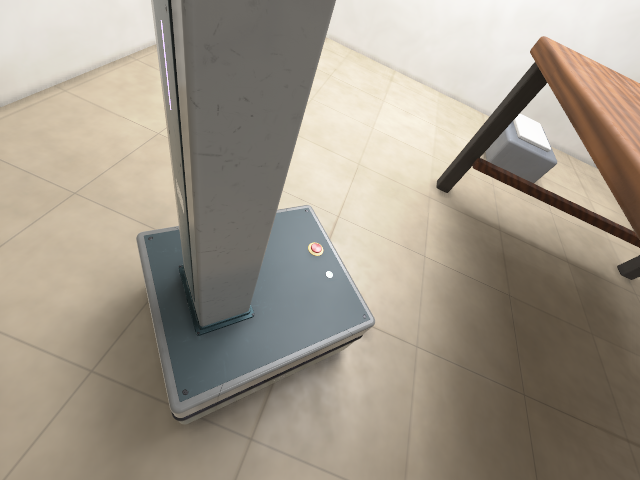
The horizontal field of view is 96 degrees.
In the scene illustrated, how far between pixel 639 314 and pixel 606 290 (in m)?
0.19

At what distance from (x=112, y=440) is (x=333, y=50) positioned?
285.7 cm

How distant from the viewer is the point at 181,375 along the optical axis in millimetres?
579

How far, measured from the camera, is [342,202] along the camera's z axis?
1.41 meters

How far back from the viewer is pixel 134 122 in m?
1.31

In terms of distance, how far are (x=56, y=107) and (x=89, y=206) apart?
58.2 cm

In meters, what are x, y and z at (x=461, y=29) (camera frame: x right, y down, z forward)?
(1.133, -1.686, 2.318)

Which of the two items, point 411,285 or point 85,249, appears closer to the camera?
point 85,249

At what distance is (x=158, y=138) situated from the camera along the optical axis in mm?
1294

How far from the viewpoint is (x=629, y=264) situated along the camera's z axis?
1744 mm

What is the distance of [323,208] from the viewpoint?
52.97 inches

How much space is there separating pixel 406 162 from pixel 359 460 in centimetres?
153.6

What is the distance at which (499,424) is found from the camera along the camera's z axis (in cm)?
99.0

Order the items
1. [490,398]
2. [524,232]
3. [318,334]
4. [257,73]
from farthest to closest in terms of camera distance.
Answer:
[524,232] > [490,398] > [318,334] > [257,73]

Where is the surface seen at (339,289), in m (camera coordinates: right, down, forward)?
(0.054, 0.138, 0.808)

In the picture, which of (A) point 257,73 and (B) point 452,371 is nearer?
(A) point 257,73

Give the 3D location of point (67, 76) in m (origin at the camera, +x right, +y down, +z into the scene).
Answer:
(-1.162, -0.752, 1.331)

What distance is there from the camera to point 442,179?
167.7 centimetres

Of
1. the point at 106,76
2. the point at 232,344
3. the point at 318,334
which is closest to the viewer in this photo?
the point at 232,344

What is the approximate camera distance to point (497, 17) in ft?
7.24

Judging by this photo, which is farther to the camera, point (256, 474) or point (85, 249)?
point (85, 249)

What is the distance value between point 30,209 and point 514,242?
85.22 inches

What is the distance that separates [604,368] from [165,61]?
1.88m
